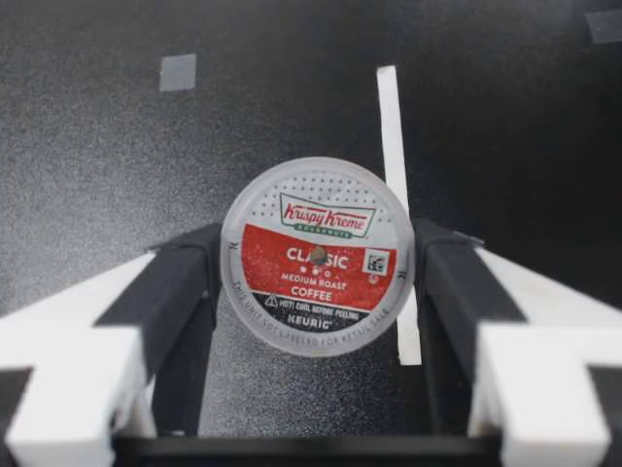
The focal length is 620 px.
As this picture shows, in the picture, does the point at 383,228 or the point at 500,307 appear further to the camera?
the point at 383,228

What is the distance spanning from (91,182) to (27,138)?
1.90 inches

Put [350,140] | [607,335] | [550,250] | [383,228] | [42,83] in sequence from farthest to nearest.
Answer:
[42,83] → [350,140] → [550,250] → [383,228] → [607,335]

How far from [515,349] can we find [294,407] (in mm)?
192

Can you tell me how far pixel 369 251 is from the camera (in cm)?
11.9

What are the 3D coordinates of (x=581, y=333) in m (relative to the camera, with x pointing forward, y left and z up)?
(0.068, -0.030, -0.010)

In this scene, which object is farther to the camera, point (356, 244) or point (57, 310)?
point (356, 244)

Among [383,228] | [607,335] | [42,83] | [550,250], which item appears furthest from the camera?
[42,83]

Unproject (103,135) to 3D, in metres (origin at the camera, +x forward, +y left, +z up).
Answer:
(0.314, 0.104, 0.054)

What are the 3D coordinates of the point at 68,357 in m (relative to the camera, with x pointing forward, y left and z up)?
(0.066, 0.026, -0.012)

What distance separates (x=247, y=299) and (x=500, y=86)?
21.8 centimetres

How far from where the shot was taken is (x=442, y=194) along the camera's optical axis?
0.276 metres

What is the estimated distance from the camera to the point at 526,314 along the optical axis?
2.87 inches

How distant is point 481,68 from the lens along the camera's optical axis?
0.979ft

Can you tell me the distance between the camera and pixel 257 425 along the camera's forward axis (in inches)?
9.74

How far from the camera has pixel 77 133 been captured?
0.316 metres

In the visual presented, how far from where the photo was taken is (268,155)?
0.971ft

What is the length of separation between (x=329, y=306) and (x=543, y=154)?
0.639 feet

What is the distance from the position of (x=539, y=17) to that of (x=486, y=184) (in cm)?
9.7

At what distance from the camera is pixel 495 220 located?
268mm

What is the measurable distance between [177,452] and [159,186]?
245 mm

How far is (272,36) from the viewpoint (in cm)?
32.3

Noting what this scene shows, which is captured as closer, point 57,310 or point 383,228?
point 57,310
